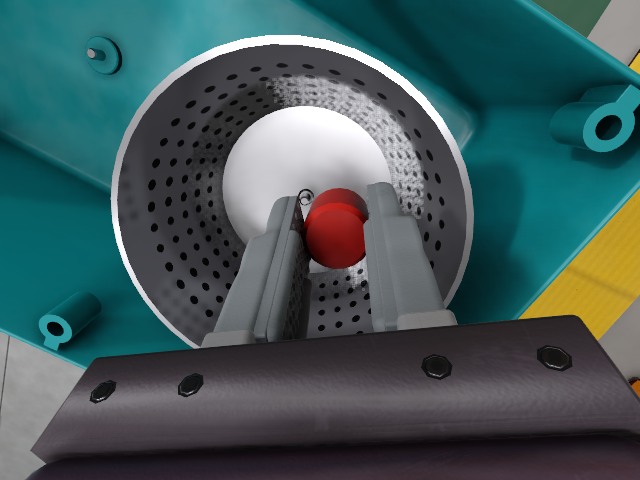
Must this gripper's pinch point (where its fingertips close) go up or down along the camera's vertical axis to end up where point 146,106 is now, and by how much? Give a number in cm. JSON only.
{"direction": "up", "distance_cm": 4.7}

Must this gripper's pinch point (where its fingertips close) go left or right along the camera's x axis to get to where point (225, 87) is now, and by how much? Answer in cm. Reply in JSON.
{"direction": "left", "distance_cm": 5.3}

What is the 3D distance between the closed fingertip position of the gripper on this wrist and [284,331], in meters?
0.066

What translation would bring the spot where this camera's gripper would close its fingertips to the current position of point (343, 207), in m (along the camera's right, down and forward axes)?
(0.002, -0.003, -0.018)

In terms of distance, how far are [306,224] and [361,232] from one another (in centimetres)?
2.1

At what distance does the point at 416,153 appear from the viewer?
0.182m

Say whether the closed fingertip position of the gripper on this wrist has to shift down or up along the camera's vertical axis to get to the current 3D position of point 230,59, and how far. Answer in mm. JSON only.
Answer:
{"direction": "up", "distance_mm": 65}

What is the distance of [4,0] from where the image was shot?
0.285 m

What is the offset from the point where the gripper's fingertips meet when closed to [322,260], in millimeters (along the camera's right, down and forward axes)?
(-6, 17, -10)

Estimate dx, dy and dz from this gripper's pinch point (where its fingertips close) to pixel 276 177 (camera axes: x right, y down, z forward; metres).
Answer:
(-0.037, -0.033, 0.088)

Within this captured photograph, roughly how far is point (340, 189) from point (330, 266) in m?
0.035

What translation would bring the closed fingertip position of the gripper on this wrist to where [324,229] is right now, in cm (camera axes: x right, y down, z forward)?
(-0.6, 0.5, -1.5)

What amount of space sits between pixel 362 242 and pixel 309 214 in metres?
0.023

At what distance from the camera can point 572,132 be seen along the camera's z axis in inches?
5.66

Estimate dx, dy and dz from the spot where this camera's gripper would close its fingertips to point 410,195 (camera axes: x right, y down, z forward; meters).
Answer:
(0.046, -0.017, 0.059)

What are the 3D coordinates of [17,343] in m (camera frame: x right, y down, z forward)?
(-1.263, 0.432, 1.497)

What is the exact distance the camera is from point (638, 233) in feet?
1.037

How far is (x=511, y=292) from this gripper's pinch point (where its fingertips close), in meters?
0.096

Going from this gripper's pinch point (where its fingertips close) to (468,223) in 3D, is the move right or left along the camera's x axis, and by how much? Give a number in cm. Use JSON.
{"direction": "right", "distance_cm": 5.9}

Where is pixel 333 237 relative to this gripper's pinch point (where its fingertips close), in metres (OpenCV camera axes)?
(-0.002, 0.008, -0.014)
